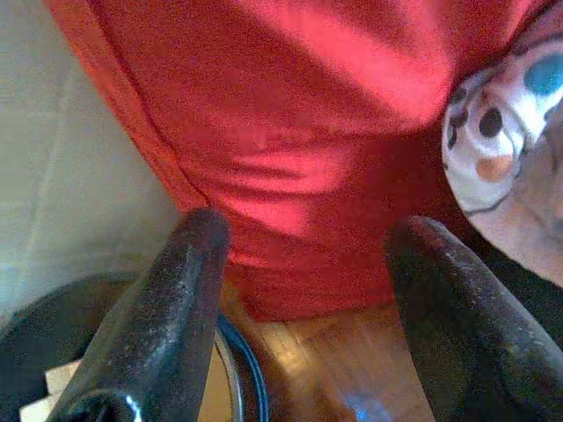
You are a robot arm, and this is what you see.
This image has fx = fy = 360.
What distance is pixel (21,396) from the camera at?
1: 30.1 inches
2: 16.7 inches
2
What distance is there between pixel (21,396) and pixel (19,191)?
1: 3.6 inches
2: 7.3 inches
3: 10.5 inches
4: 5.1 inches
3
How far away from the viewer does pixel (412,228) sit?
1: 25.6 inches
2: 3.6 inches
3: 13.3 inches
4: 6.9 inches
2
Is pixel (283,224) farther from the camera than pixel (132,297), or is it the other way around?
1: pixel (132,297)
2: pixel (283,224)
2
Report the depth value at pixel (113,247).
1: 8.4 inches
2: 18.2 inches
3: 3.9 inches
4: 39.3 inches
2
